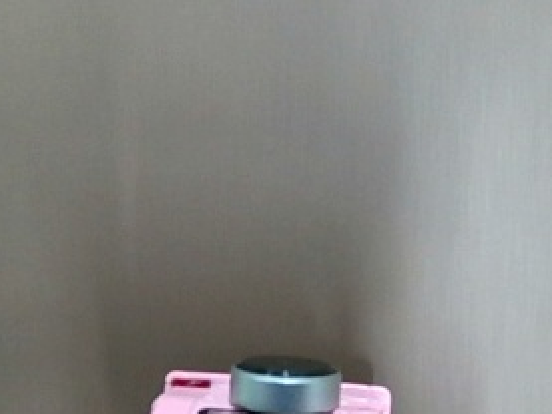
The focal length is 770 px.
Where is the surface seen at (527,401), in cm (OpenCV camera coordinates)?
(5.5, 4.3, 16.4)

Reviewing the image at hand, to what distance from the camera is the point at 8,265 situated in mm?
176

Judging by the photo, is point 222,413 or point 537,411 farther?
point 537,411

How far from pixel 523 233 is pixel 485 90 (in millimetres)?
32

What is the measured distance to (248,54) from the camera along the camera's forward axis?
0.565 ft

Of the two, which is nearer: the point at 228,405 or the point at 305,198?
the point at 228,405

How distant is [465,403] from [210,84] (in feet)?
0.293

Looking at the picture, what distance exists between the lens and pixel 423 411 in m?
0.166

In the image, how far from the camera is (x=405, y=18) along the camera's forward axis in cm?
16.9

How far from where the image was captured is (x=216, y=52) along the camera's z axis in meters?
0.173

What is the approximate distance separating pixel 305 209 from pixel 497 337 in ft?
0.165

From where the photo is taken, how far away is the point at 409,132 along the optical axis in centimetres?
16.8

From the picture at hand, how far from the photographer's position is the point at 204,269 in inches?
6.77

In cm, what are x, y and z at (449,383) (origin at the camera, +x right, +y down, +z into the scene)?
(3.8, 3.9, 16.6)

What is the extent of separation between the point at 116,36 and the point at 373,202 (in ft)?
0.218

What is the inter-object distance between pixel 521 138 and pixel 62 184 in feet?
0.330

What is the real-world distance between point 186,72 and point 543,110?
0.077 meters

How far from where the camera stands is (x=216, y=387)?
0.470 feet

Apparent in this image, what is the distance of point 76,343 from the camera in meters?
0.174

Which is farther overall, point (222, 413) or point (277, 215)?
point (277, 215)

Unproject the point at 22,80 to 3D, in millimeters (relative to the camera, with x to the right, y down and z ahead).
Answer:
(-56, -27, 177)
